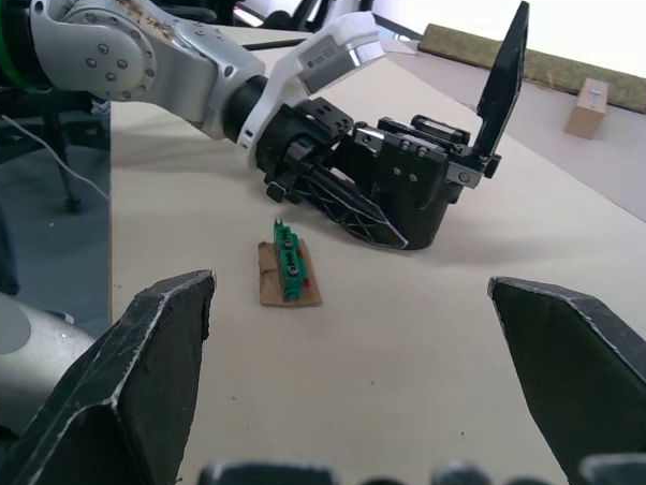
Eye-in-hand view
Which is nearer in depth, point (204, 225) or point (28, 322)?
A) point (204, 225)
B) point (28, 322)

A) point (204, 225)

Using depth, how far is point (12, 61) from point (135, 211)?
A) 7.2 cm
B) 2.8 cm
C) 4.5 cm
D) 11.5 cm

D) 11.5 cm

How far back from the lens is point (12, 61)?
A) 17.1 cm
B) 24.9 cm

B) 24.9 cm

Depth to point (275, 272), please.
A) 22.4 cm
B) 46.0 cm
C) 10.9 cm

A) 22.4 cm

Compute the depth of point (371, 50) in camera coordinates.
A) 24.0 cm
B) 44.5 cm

A) 24.0 cm

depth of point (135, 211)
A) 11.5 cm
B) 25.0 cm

B) 25.0 cm

